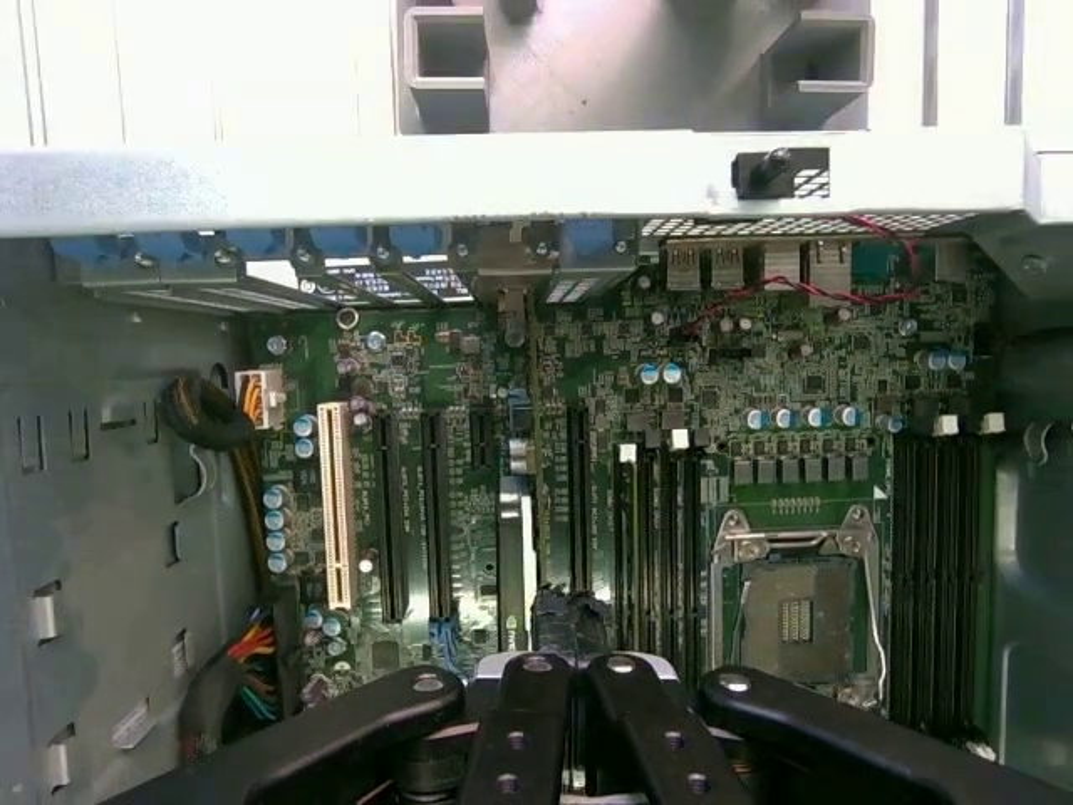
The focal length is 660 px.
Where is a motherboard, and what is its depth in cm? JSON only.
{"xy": [683, 435], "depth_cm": 26.8}
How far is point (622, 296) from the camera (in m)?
0.280
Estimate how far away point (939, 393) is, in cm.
28.8
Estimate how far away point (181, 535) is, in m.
0.229
